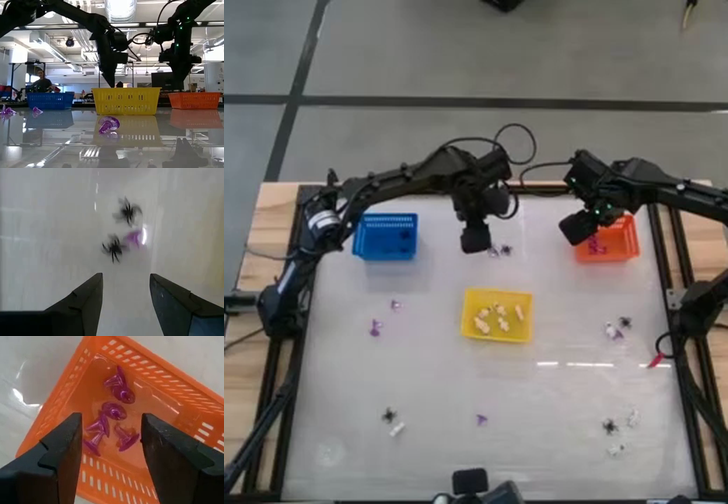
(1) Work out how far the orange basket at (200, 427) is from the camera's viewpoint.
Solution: About 21.4 cm.
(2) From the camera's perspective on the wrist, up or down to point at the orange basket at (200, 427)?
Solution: Down.
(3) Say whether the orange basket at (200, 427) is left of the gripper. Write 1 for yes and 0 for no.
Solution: 0
